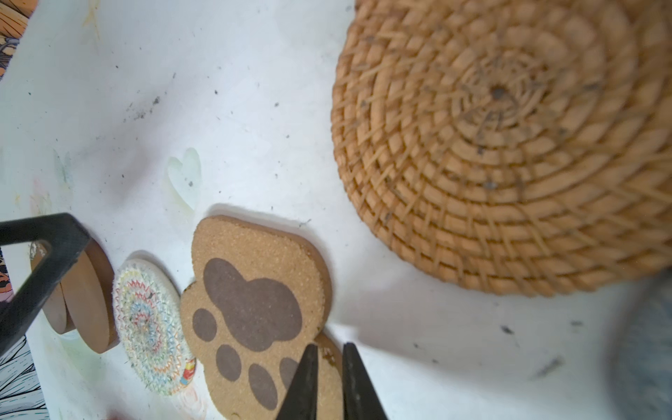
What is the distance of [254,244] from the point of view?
0.370ft

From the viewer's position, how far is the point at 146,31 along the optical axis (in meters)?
0.14

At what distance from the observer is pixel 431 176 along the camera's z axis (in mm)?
76

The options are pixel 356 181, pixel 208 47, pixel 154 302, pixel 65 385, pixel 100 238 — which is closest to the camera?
pixel 356 181

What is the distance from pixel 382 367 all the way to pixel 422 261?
0.05 metres

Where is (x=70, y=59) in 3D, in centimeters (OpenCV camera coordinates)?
(-20.4, -12.2, 18.7)

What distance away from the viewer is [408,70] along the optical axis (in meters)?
0.07

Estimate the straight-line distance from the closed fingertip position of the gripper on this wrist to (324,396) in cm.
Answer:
2.6

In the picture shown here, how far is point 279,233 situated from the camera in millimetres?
106

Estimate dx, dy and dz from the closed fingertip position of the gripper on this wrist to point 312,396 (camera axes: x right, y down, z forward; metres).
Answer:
(-0.004, -0.004, -0.026)

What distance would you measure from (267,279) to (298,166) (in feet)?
0.17

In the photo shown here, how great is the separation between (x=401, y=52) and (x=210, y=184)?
0.359 ft

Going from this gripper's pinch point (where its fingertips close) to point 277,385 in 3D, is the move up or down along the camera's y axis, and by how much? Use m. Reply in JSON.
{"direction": "down", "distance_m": 0.028}

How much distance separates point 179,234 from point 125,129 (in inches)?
3.28

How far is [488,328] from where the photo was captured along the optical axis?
0.08 m

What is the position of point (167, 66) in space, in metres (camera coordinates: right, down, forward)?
(-0.092, -0.083, 0.133)

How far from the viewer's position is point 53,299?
0.904ft

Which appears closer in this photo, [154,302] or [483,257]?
[483,257]

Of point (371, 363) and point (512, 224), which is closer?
point (512, 224)

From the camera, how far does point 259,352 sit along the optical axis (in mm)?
124

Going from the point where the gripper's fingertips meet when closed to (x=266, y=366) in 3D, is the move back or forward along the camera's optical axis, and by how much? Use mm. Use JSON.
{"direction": "forward", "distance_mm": 29}

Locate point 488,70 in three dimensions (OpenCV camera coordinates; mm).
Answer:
(44, -39, 65)

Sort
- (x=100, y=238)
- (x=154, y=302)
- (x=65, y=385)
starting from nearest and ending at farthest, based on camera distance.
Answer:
(x=154, y=302) < (x=100, y=238) < (x=65, y=385)

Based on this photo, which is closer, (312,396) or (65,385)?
(312,396)

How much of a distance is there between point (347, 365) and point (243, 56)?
12.8 cm

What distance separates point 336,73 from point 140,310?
212 millimetres

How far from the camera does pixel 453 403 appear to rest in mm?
86
